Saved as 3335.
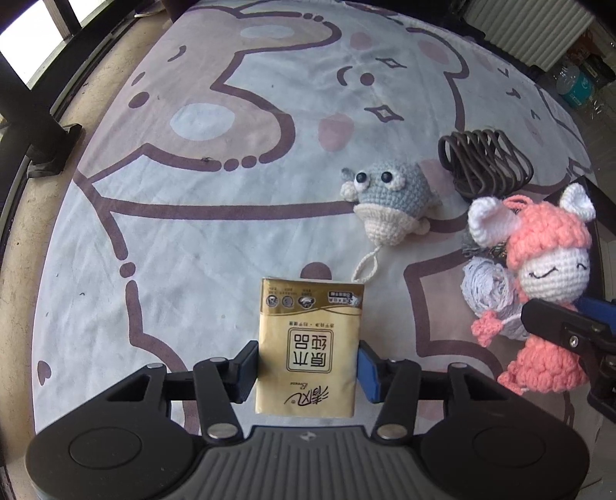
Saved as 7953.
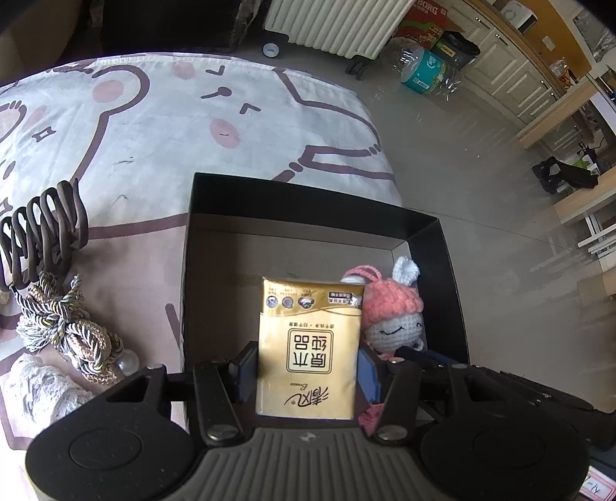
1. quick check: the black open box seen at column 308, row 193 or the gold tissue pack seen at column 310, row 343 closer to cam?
The gold tissue pack, by the look of it.
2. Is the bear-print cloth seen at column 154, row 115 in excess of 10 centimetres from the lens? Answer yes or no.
Yes.
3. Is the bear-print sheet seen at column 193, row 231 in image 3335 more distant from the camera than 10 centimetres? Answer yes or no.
Yes.
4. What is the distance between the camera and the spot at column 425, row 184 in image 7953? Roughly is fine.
63 centimetres.
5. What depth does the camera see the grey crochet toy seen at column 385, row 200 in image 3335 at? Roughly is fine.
17 centimetres from the camera.
